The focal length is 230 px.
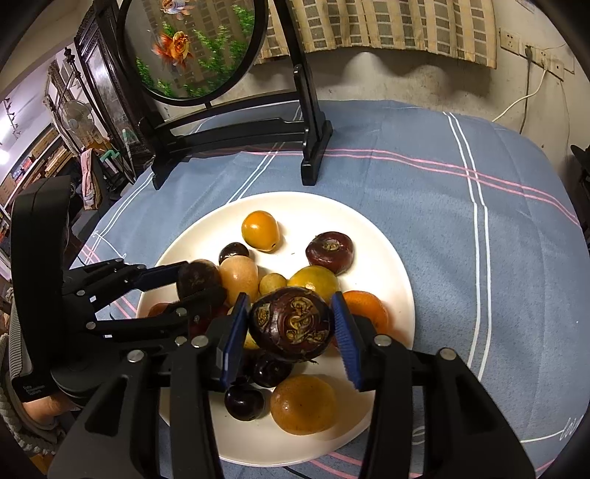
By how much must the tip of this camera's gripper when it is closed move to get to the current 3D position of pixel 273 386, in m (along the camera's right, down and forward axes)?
(-0.015, 0.069, 0.010)

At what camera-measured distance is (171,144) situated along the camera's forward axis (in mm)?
414

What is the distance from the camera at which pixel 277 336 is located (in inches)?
3.95

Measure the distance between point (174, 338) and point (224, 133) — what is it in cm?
35.7

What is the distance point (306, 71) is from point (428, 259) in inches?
10.27

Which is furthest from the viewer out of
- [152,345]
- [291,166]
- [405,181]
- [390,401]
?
[291,166]

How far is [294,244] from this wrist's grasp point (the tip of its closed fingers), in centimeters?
10.6

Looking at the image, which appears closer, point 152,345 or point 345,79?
point 152,345

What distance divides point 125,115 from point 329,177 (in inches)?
60.89

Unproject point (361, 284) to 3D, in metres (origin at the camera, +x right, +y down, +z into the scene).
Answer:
(0.058, 0.037, 0.183)

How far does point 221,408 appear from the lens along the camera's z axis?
147 millimetres

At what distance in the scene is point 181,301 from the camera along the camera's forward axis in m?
0.135

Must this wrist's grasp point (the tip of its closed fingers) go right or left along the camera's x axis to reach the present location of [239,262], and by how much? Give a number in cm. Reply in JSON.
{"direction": "left", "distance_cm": 4.5}

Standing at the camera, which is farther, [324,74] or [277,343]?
[324,74]

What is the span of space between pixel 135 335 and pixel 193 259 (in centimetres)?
15.1

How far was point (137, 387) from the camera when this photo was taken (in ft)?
0.145

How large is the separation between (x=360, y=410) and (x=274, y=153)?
0.370m

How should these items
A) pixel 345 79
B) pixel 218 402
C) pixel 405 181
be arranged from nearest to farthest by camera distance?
pixel 218 402, pixel 405 181, pixel 345 79

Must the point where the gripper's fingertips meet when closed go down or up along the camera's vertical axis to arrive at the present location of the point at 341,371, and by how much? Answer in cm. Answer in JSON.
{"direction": "down", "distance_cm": 6.3}

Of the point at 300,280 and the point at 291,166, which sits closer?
the point at 300,280

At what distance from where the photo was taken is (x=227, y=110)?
0.309 m

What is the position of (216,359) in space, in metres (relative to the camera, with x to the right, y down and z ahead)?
(-0.026, 0.041, 0.067)

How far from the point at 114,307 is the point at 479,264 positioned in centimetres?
43.7

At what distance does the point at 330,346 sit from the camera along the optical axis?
16.3 centimetres

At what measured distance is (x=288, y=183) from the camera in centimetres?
30.8

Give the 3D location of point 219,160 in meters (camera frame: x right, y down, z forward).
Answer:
(-0.135, -0.149, 0.391)

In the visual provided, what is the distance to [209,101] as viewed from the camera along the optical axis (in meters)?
0.304
